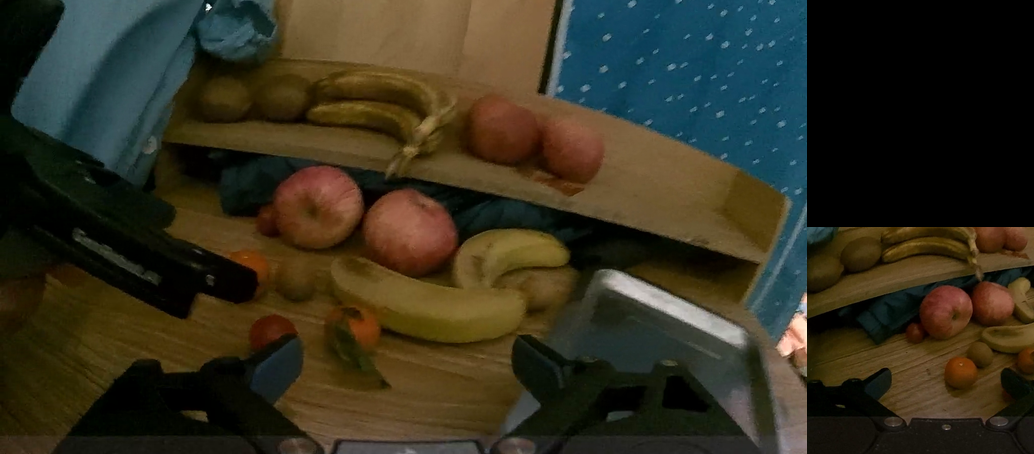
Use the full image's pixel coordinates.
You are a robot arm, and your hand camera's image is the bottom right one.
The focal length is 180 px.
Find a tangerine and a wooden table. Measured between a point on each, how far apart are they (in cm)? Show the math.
Tangerine: pixel (960, 372), depth ≈ 16.8 cm
Wooden table: pixel (852, 353), depth ≈ 21.0 cm
Difference in the image plane ≈ 13.5 cm
Depth difference = 21.0 - 16.8 = 4.2 cm
Total distance = √(difference in the image plane² + depth difference²) = √(13.5² + 4.2²) = 14.1 cm
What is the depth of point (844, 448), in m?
0.04
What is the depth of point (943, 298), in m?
0.20
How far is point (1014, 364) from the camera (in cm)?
20.2
